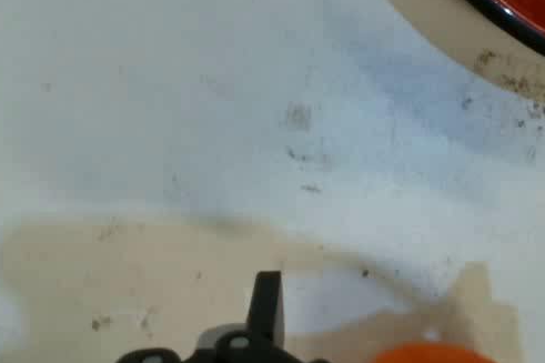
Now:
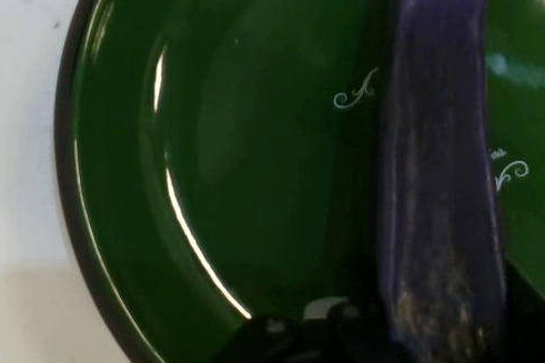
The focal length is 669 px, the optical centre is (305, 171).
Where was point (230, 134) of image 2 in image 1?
out of view
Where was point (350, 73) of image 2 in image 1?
out of view
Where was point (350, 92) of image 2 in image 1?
out of view
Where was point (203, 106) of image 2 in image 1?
out of view
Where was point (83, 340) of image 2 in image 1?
out of view
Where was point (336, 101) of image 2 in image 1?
out of view
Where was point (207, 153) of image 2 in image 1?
out of view
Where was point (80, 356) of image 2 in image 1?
out of view
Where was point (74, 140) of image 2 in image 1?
out of view
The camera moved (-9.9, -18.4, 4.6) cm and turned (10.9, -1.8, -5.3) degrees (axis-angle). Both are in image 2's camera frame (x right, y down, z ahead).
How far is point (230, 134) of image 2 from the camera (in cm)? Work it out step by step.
Same point in image 1: out of view, so can't triangulate
Depth ≈ 22.5 cm
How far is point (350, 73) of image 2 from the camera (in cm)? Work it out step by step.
Same point in image 1: out of view, so can't triangulate
Depth ≈ 23.2 cm
